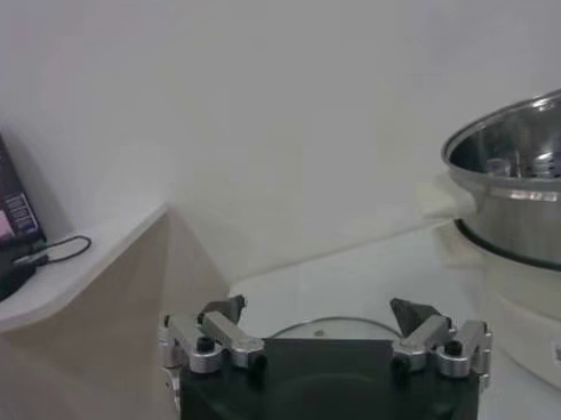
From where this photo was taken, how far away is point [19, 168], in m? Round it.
Around 0.76 m.

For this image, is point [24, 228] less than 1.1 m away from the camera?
Yes.

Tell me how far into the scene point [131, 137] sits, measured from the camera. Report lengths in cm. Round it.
Around 72 cm.

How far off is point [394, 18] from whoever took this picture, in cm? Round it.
Around 60 cm.

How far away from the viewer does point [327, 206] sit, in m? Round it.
Around 0.72 m.

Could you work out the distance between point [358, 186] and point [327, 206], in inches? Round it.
Around 3 in.

